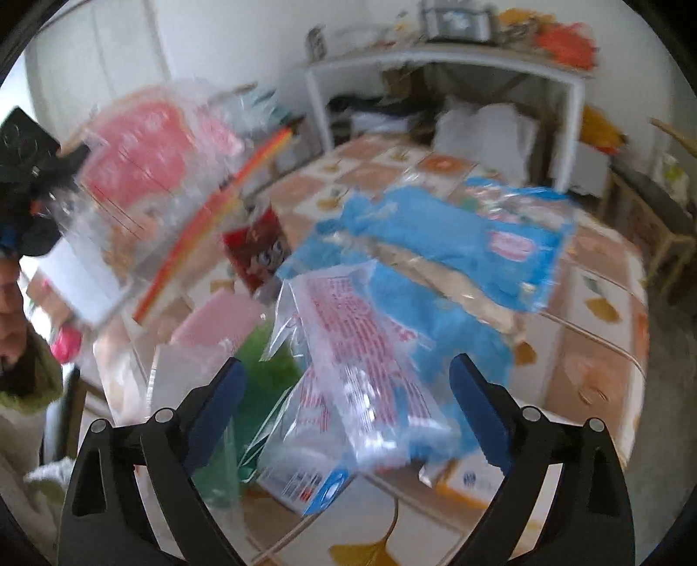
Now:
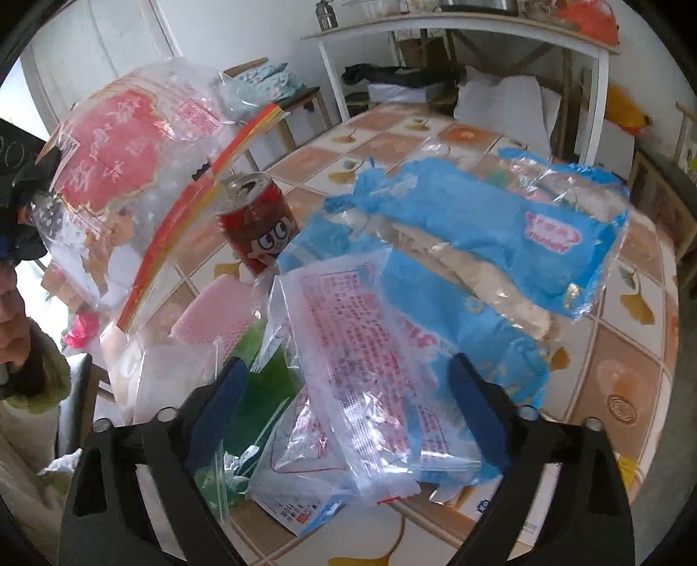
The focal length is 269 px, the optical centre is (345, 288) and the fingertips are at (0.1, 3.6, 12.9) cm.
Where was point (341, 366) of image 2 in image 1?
[340, 349]
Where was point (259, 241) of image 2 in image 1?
[258, 258]
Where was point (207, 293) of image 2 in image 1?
[208, 303]
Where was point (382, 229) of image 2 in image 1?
[368, 247]
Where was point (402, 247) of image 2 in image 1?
[385, 261]
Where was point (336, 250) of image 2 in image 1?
[329, 264]
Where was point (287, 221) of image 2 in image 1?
[282, 242]
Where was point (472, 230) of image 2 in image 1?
[444, 245]
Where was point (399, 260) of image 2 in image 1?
[383, 270]
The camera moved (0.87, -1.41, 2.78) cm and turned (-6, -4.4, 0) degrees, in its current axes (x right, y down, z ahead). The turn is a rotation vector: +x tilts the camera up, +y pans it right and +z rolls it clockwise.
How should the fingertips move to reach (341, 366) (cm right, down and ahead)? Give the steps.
Match in image 1: (340, 349)
Lens distortion: small
With the camera's turn undone = (340, 349) rotated by (6, 4.4, 0) degrees = (361, 320)
Shift in y = 320 − 366 = -46 px
Pixels from centre = 320 − 288 = 32 px
Depth = (focal length × move down − pixels from centre × move ahead) / shift = (269 × (-1.41) − 32 × 2.78) / (-46) = (-379.29 − 88.96) / (-46) = -468.25 / (-46) = 10.2 cm
Right of the camera ≈ -0.2 cm
Down from the camera ≈ 3.1 cm
From the fingertips = (right, down, depth) − fingertips = (-0.2, 3.1, 10.2) − (0.1, 3.6, 12.9) = (-0.3, -0.5, -2.7) cm
Between the fingers? maybe
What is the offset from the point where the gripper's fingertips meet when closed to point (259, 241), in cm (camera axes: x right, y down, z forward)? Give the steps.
Match in image 1: (258, 258)
Lens distortion: small
With the camera's turn undone = (258, 258) rotated by (6, 4.4, 0) degrees = (279, 230)
Shift in x = 279 − 259 = 20 px
Pixels from centre = 279 − 345 = -66 px
Depth = (focal length × move right − pixels from centre × move ahead) / shift = (269 × 0.87 − (-66) × 2.78) / 20 = (234.03 − (-183.48)) / 20 = 417.51 / 20 = 20.9 cm
Right of the camera ≈ -7.0 cm
Down from the camera ≈ -3.8 cm
From the fingertips = (right, down, depth) − fingertips = (-7.0, -3.8, 20.9) − (0.1, 3.6, 12.9) = (-7.1, -7.4, 8.0) cm
Between the fingers? no
